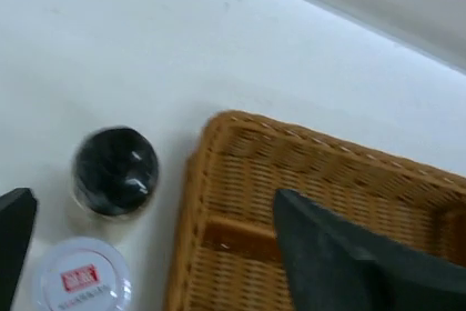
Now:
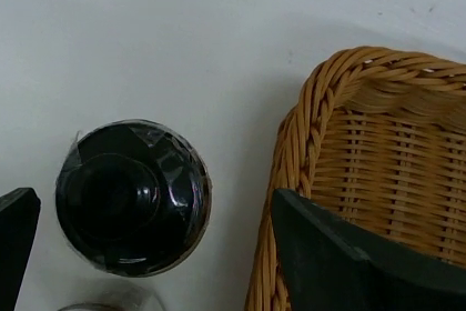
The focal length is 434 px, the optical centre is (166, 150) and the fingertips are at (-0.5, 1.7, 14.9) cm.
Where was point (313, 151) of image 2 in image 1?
[207, 176]
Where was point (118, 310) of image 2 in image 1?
[103, 239]
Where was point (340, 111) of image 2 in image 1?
[221, 154]
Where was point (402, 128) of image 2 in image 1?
[257, 165]
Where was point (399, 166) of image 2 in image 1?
[259, 187]
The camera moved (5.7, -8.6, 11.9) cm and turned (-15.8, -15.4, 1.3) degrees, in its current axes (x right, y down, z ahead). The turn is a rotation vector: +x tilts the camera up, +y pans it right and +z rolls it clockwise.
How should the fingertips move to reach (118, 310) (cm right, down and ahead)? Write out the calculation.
In image 1: (103, 239)
Lens distortion: small
With the camera's turn undone = (103, 239) rotated by (15.8, 15.4, -1.3) degrees = (222, 117)
Parallax in y = 117 - 310 = -193 px
Pixels from centre = 117 - 150 = -33 px
Depth = (focal length × move down - pixels from centre × move ahead) / parallax = (434 × (-8.6) - (-33) × 11.9) / (-193) = (-3732.4 - (-392.7)) / (-193) = -3339.7 / (-193) = 17.3 cm
Right of the camera = (x - centre x) × depth / focal length = (118 - 166) × 17.3 / 434 = -1.9 cm
Down from the camera = (y - centre y) × depth / focal length = (310 - 150) × 17.3 / 434 = 6.4 cm
From the fingertips = (right, down, depth) - fingertips = (-1.9, 6.4, 17.3) - (-0.5, 1.7, 14.9) = (-1.4, 4.7, 2.4) cm
Between the fingers? no
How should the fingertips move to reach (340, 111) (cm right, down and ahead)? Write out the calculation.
In image 1: (221, 154)
Lens distortion: small
With the camera's turn undone = (221, 154) rotated by (15.8, 15.4, -1.3) degrees = (351, 23)
Parallax in y = 23 - 111 = -88 px
Pixels from centre = 23 - 150 = -127 px
Depth = (focal length × move down - pixels from centre × move ahead) / parallax = (434 × (-8.6) - (-127) × 11.9) / (-88) = (-3732.4 - (-1511.3)) / (-88) = -2221.1 / (-88) = 25.2 cm
Right of the camera = (x - centre x) × depth / focal length = (340 - 166) × 25.2 / 434 = 10.1 cm
Down from the camera = (y - centre y) × depth / focal length = (111 - 150) × 25.2 / 434 = -2.3 cm
From the fingertips = (right, down, depth) - fingertips = (10.1, -2.3, 25.2) - (-0.5, 1.7, 14.9) = (10.6, -4.0, 10.3) cm
Between the fingers? no
